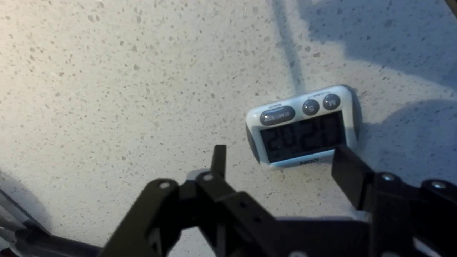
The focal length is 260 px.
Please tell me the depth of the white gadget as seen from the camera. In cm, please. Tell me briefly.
The depth of the white gadget is 20.6 cm.
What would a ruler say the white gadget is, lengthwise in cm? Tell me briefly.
Measured along its longest side, the white gadget is about 8.8 cm.
